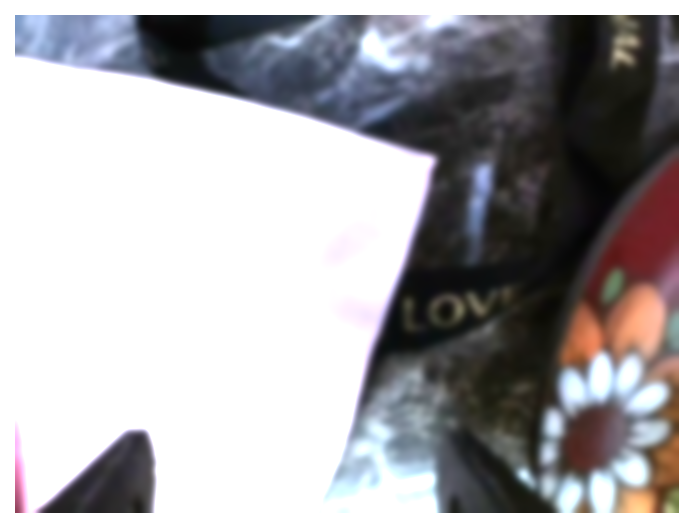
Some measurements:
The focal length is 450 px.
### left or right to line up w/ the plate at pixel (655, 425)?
Right

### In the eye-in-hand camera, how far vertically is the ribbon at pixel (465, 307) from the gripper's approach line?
Up: 2.0 cm

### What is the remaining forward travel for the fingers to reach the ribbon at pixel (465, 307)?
3.0 cm

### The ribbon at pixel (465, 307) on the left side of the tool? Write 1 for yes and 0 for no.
0

